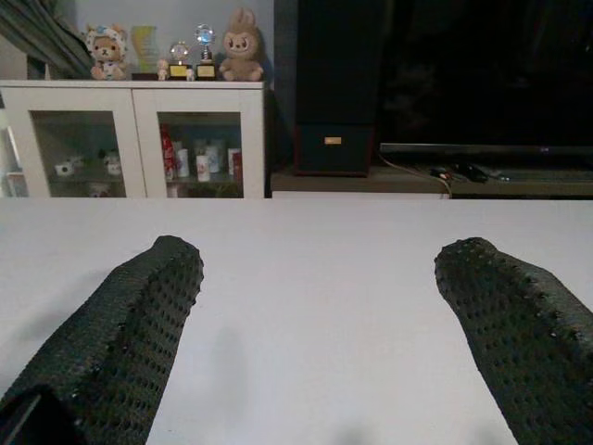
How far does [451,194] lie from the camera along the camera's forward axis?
3.485 feet

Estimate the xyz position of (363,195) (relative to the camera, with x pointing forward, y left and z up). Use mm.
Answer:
(1063, -185, 71)

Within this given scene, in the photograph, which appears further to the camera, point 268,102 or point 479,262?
point 268,102

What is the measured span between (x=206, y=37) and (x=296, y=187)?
578mm

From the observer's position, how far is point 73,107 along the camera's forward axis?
993 mm

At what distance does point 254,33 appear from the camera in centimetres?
117.0

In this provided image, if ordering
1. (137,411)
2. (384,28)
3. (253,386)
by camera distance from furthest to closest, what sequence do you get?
1. (384,28)
2. (253,386)
3. (137,411)

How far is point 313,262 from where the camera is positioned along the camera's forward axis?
41.7 cm

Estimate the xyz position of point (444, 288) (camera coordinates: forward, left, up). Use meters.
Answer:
(0.106, -0.041, -0.019)

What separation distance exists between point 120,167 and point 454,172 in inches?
38.78

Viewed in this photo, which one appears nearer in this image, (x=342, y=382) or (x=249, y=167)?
(x=342, y=382)

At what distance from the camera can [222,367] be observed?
0.26m

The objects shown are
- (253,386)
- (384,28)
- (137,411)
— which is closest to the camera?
(137,411)

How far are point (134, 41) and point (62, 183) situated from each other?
49.3 cm

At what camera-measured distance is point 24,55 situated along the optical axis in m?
1.24

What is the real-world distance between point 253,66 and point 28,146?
26.99 inches

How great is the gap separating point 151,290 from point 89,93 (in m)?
1.10

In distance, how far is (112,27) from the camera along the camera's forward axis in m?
1.14

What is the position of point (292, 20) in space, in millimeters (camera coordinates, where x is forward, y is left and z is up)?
(1185, 20, 633)

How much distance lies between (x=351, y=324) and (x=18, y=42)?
1.39 m

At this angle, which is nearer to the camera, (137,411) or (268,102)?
(137,411)

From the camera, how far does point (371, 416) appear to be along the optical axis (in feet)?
0.74

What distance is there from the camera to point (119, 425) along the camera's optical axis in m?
0.06
